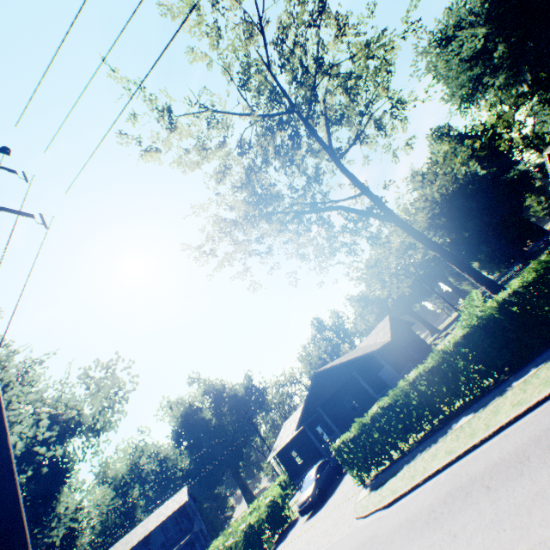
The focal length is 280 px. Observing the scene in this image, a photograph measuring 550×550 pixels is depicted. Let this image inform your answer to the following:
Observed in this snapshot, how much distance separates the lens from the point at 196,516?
134ft

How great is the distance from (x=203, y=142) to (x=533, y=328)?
651 inches

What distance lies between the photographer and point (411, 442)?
13.7 metres

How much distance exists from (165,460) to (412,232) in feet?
283

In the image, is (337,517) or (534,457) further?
(337,517)

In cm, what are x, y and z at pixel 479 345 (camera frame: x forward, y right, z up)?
(1110, 824, -286)

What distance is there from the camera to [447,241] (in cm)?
4938

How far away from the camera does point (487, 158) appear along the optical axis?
54656 mm

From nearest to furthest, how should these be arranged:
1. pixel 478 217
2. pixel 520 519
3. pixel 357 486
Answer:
1. pixel 520 519
2. pixel 357 486
3. pixel 478 217

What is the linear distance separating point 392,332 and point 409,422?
55.9ft

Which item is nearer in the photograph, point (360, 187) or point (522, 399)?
point (522, 399)

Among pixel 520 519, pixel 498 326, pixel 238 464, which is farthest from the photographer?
pixel 238 464

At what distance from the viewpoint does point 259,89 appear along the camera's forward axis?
1482cm

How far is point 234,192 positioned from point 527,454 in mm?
15700

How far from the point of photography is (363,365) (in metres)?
26.3

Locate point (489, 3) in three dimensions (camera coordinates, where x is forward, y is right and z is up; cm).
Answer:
(3691, 2878, 3650)

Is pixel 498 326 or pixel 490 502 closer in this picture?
pixel 490 502

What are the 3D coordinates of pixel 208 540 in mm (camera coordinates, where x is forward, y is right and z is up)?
(40188, -9733, -38743)

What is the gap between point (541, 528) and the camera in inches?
175

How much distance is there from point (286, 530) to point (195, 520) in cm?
2746

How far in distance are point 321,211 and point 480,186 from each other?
125ft

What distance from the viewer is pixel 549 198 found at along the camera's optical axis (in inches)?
2933

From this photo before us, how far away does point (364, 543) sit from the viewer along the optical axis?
8.70 meters
